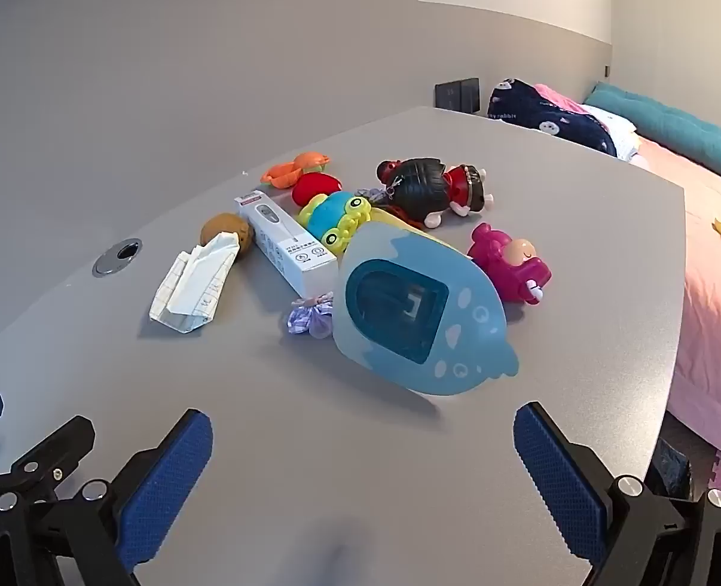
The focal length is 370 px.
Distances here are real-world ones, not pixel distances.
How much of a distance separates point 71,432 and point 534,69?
1.323 metres

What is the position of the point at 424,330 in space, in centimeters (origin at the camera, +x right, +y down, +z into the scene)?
(3.2, 1.9, 18.0)

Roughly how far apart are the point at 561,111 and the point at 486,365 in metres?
0.736

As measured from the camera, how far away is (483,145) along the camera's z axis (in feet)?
1.512

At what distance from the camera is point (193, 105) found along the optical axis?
1.156ft

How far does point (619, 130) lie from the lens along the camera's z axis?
901mm

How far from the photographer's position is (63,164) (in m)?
0.267

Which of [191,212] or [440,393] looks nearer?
[440,393]

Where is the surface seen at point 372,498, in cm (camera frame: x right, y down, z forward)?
(0.6, 9.3, 14.8)

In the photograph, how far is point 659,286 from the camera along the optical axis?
229 mm

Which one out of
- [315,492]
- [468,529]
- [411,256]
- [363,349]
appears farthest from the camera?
[363,349]

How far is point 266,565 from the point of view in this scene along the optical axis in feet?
0.408

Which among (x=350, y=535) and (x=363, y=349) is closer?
(x=350, y=535)

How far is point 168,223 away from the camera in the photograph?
367 millimetres

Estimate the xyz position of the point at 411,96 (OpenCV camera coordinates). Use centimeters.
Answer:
(9.2, -36.4, 60.5)

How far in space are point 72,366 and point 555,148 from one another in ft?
2.052

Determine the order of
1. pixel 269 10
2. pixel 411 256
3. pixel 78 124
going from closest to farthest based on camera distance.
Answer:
pixel 411 256 < pixel 78 124 < pixel 269 10

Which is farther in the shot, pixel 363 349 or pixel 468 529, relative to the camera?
pixel 363 349

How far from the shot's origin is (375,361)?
20.0 cm

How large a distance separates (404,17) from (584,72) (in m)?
1.530

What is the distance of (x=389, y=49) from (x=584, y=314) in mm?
528

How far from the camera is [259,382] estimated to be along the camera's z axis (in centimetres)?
20.2

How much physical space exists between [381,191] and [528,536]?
29.2 cm
